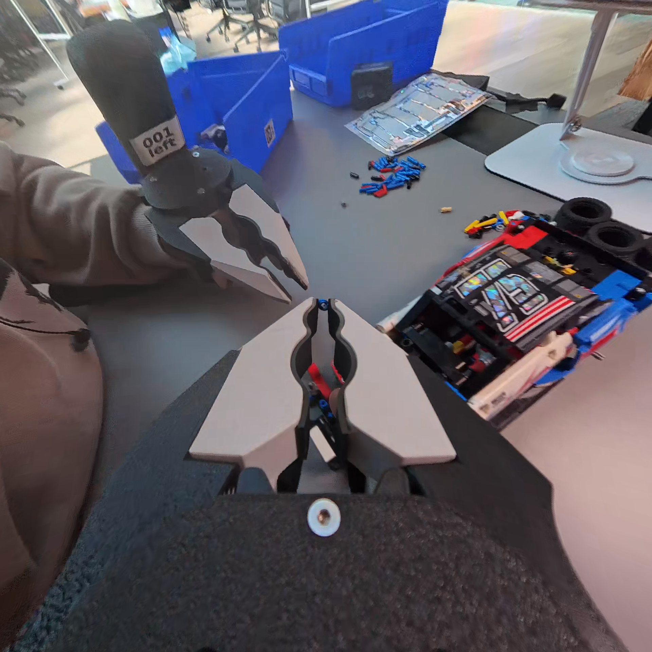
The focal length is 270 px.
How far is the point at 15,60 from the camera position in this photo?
13.477ft

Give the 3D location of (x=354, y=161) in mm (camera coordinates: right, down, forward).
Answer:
(46, -266, 443)

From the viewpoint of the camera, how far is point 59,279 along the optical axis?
1.049ft

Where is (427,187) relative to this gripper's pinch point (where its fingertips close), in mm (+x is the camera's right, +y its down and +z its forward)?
(141, -178, 226)

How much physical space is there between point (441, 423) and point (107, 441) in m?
0.291

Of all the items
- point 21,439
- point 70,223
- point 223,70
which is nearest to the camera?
point 21,439

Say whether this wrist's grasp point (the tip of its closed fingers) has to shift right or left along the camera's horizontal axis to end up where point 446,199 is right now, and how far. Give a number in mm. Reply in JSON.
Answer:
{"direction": "right", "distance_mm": 158}

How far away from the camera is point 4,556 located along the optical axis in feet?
0.524

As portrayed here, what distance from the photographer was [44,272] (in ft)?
1.034

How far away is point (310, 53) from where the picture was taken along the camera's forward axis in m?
0.635

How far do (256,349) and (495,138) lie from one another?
52.7 centimetres

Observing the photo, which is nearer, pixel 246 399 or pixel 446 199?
pixel 246 399

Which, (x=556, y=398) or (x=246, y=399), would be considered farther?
(x=556, y=398)

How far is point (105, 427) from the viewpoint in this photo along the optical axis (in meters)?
0.250

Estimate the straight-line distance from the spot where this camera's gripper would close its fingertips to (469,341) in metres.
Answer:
0.135

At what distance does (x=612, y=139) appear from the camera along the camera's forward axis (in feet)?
1.212

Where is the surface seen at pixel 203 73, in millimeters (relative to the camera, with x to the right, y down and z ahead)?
(-240, -496, 538)

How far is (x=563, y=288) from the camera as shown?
189 millimetres

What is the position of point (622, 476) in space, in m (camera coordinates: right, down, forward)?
(0.195, 0.099, 0.180)

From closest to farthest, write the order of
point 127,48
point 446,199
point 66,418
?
point 127,48 → point 66,418 → point 446,199

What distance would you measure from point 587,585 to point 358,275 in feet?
0.913

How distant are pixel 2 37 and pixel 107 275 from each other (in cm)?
691.6

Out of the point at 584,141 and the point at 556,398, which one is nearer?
the point at 556,398

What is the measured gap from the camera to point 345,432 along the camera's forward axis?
7.5cm

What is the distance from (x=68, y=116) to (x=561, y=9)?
5411 millimetres

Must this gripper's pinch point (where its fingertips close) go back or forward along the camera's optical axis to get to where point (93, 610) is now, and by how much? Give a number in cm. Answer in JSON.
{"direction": "back", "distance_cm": 11.3}

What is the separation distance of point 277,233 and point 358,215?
7.61 inches
